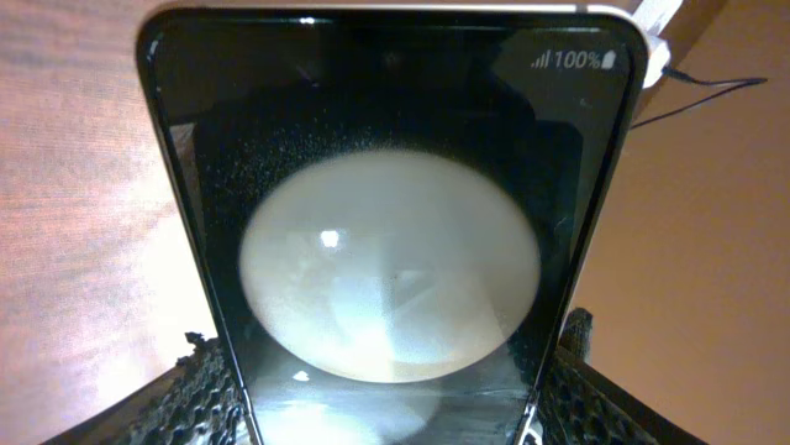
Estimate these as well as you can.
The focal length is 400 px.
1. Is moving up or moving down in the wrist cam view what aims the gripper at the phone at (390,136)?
To point right at the phone, the image-frame shift for the gripper is up.
